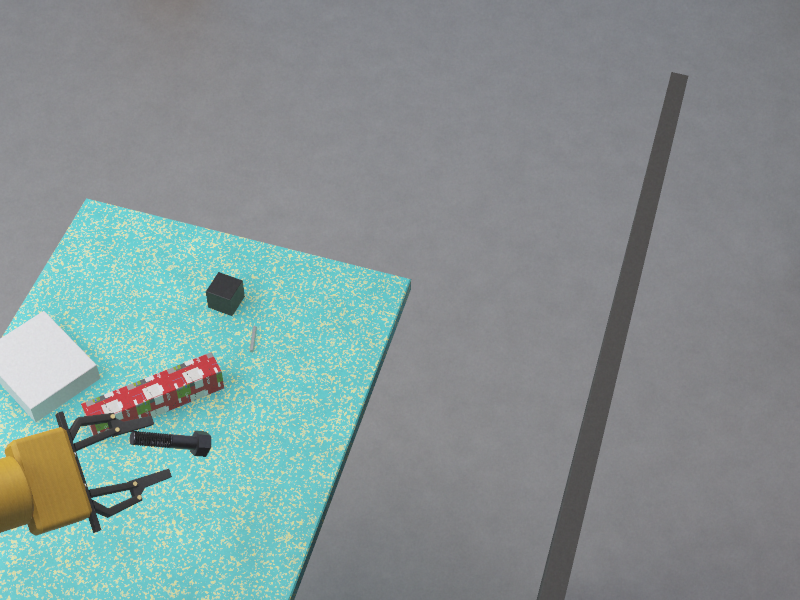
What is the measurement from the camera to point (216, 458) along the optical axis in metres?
1.716

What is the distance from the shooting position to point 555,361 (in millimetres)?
2973

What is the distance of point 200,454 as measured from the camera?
55.42 inches

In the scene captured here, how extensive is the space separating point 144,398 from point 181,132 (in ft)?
5.867

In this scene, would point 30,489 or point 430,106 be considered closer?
point 30,489

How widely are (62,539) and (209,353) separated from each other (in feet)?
1.032

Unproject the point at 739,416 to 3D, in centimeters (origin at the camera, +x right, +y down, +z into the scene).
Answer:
(76.6, 26.3, 289.3)

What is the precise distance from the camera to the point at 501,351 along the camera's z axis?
117.59 inches

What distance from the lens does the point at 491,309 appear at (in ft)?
10.043

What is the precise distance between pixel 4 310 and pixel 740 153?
6.295 feet

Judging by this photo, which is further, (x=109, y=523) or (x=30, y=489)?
(x=109, y=523)

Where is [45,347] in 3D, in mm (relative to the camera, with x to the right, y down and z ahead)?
(-491, 66, 1777)

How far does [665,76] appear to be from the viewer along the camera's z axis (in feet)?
11.724

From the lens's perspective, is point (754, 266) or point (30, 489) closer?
point (30, 489)

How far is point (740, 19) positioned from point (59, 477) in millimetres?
2944

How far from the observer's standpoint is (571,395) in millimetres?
2917

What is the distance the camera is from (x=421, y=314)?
3047 millimetres
